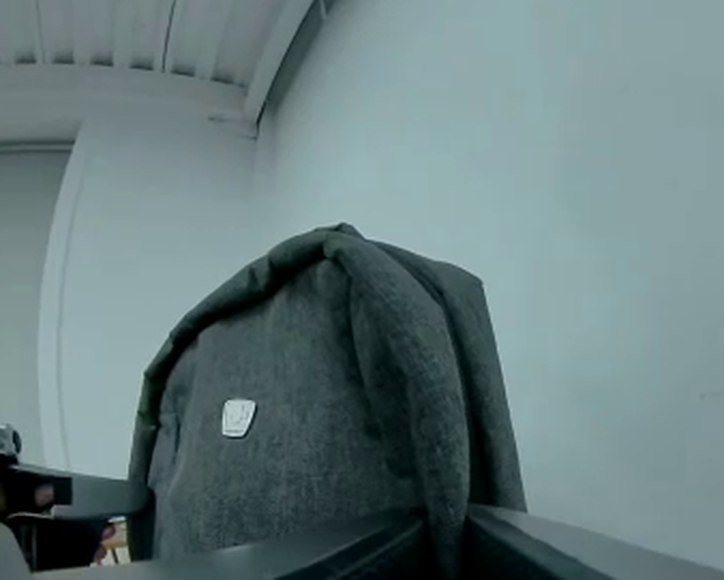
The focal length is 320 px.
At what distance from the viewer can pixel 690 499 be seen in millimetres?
168

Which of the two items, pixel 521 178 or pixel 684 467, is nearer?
pixel 684 467

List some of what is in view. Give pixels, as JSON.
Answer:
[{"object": "backpack", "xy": [318, 401]}]

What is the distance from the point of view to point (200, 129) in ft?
6.08

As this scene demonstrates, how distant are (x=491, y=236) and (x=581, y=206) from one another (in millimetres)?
146

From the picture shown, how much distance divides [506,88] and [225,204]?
1640 millimetres

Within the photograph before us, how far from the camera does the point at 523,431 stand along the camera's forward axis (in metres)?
0.37

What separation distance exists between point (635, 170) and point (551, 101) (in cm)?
17.3

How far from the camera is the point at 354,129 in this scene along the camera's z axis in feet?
3.06

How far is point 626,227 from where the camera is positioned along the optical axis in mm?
284

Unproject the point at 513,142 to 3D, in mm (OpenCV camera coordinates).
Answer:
(213, -231, 443)

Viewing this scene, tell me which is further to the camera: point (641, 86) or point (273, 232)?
point (273, 232)

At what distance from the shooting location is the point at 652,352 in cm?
24.1

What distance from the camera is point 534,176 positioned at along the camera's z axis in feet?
1.33

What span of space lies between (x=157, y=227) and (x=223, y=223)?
0.33 m

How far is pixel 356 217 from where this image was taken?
2.800ft

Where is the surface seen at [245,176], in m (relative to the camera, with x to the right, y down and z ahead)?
(-0.676, -0.653, 1.894)

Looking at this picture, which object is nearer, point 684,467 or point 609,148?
point 684,467
